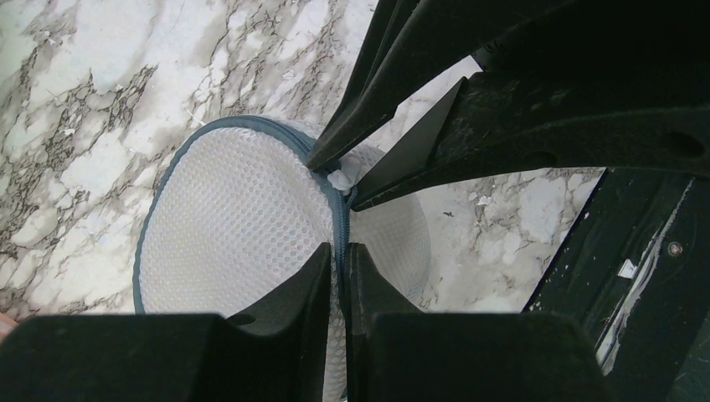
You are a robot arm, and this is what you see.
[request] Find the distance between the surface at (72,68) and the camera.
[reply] It's roughly 31.6 cm from the lens.
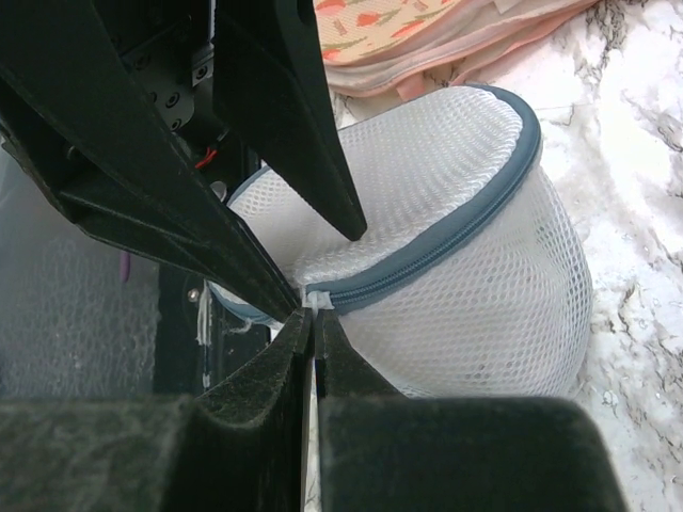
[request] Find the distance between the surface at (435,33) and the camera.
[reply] It's roughly 34.7 cm from the lens.
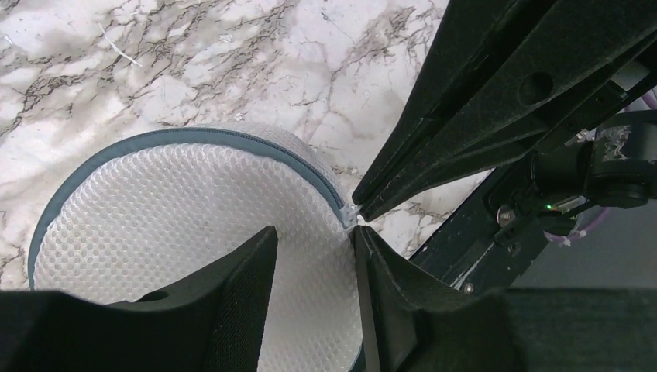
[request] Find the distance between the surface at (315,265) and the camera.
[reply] It's roughly 14.3 cm from the lens.
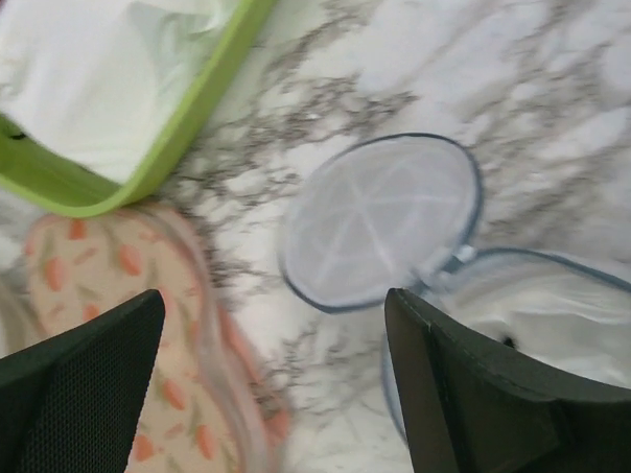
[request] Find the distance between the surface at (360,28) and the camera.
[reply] It's roughly 40.3 cm from the lens.
